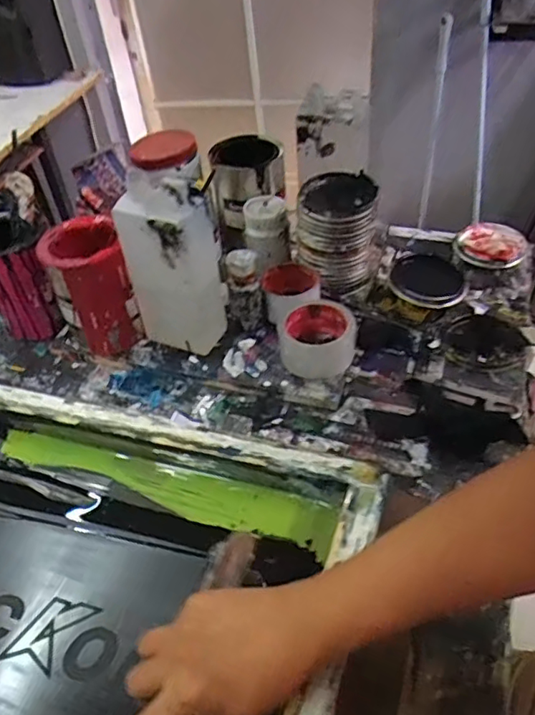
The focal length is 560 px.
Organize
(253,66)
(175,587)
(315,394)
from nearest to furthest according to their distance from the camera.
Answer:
(175,587) < (315,394) < (253,66)

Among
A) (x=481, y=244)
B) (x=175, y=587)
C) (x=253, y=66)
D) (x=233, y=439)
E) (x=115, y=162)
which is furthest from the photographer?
(x=253, y=66)

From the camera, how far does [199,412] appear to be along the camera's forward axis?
0.680 metres

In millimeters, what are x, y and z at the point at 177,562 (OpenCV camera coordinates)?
(-86, 195, 531)

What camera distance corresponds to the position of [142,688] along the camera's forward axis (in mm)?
386

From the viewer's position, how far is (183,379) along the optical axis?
0.713 m

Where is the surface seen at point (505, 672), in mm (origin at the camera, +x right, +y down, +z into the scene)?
(196, 260, 456)

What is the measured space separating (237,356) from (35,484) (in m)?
0.278

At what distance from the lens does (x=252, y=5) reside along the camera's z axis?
77.68 inches

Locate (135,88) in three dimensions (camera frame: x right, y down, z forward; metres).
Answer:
(-0.511, -1.043, 2.206)

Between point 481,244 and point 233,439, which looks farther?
point 481,244

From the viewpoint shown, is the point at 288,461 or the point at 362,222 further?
the point at 362,222

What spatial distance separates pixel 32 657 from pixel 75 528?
0.123m

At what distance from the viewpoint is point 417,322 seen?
738mm

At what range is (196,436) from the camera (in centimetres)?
59.3

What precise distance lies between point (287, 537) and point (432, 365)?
0.960 ft

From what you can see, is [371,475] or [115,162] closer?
[371,475]

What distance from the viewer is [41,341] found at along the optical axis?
0.797 m

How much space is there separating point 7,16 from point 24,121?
13.23 inches

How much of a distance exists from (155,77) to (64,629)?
2.186 meters

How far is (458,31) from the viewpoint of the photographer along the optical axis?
66.12 inches

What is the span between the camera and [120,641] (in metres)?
0.490

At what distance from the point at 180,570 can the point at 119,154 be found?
0.551 metres
